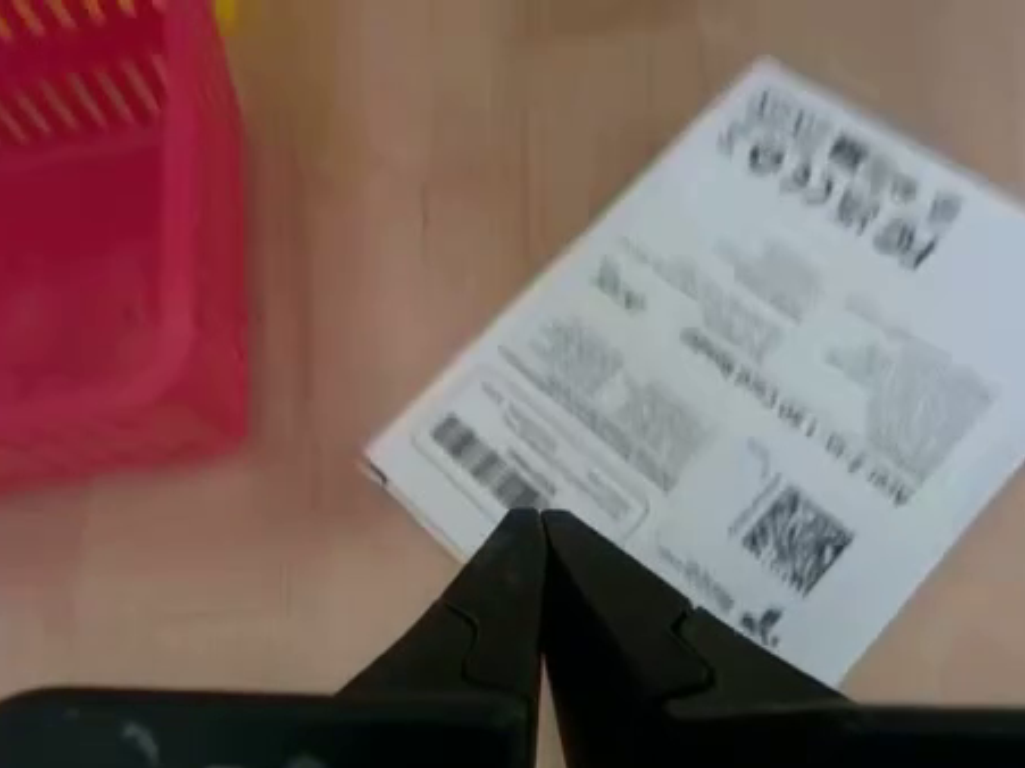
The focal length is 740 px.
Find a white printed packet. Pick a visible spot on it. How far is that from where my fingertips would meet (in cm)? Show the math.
Where the fingertips would meet: pixel (518, 547), depth ~ 11.0 cm
White printed packet: pixel (769, 385), depth ~ 13.7 cm
Ahead = object depth - fingertip depth = 13.7 - 11.0 = 2.7 cm
Right of the fingertips ~ 5.0 cm
Down from the fingertips ~ -2.5 cm
Straight-line distance = sqrt(ahead**2 + right**2 + down**2) = sqrt(2.7**2 + 5.0**2 + (-2.5)**2) = 6.2 cm
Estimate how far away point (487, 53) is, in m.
0.185
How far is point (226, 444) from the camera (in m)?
0.153
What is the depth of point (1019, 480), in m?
0.136
